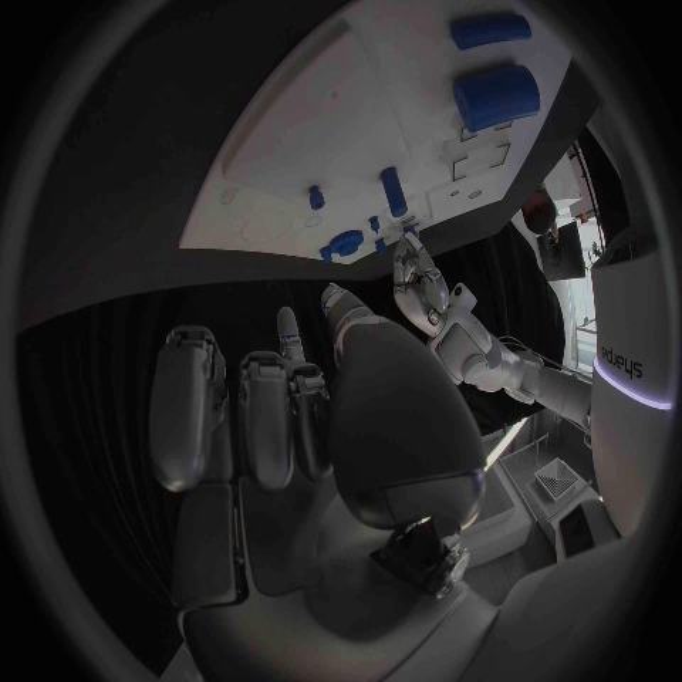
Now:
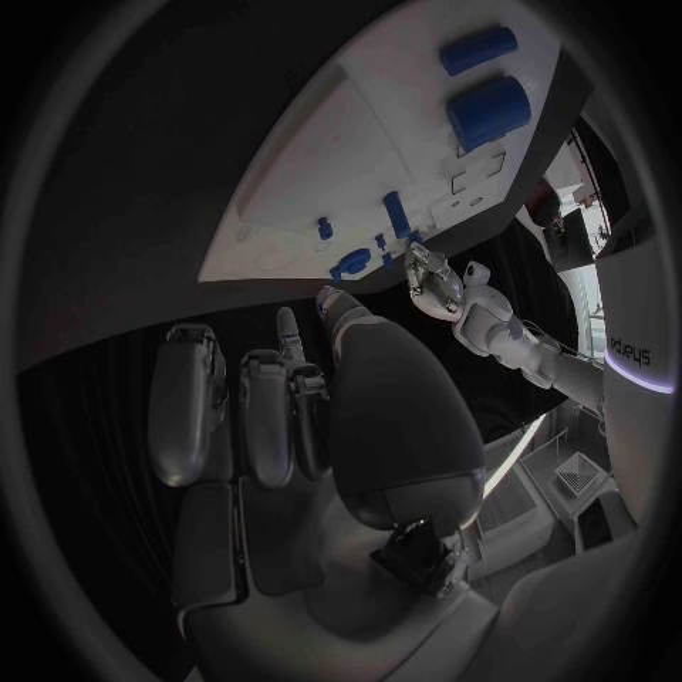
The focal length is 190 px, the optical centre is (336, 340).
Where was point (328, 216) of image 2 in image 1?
[321, 185]
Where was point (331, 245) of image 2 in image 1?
[323, 221]
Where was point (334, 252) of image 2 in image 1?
[326, 229]
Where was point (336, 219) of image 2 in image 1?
[328, 189]
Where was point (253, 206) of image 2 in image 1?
[240, 162]
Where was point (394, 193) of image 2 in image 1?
[392, 170]
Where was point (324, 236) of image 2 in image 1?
[315, 205]
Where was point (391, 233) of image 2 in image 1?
[387, 216]
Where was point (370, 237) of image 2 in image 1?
[363, 219]
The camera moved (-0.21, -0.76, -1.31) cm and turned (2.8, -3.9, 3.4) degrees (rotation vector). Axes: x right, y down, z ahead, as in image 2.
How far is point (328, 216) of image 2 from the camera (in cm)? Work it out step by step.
Same point in image 1: (321, 185)
Lens distortion: too large to triangulate
Depth: about 16.7 cm
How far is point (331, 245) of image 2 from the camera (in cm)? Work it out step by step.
Same point in image 1: (323, 221)
Lens distortion: too large to triangulate
Depth: about 25.7 cm
